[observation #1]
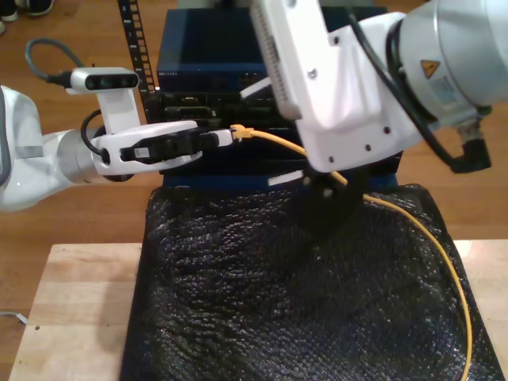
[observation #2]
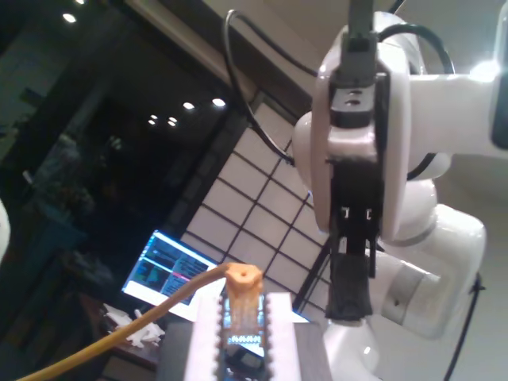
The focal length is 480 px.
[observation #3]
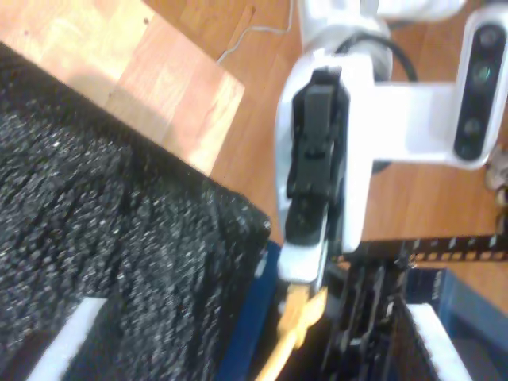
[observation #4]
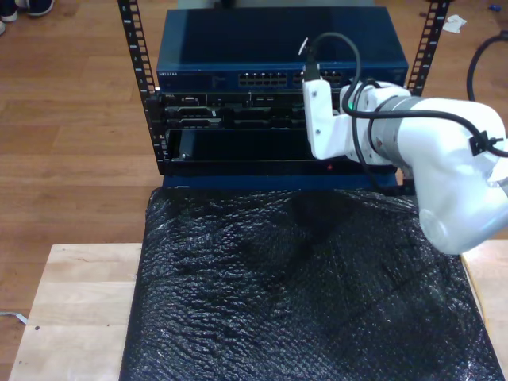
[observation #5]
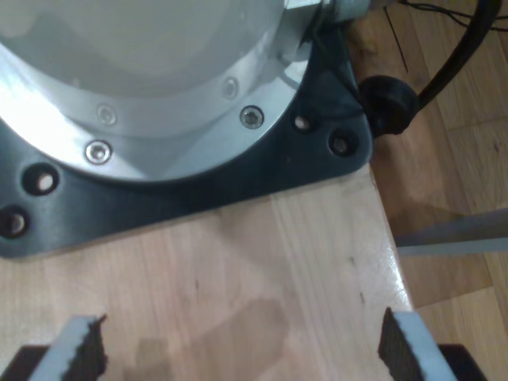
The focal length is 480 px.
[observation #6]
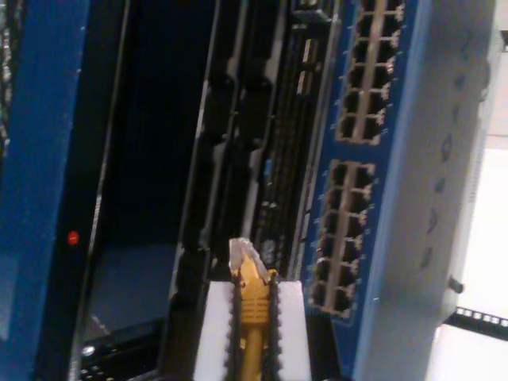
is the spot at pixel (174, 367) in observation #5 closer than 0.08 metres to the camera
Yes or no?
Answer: no
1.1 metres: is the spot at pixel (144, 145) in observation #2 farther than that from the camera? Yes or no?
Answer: yes
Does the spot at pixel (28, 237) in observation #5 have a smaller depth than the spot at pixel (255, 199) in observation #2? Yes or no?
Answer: yes
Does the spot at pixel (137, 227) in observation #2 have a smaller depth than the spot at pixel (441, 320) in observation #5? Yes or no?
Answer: no
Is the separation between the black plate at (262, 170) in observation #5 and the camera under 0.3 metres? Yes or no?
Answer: yes
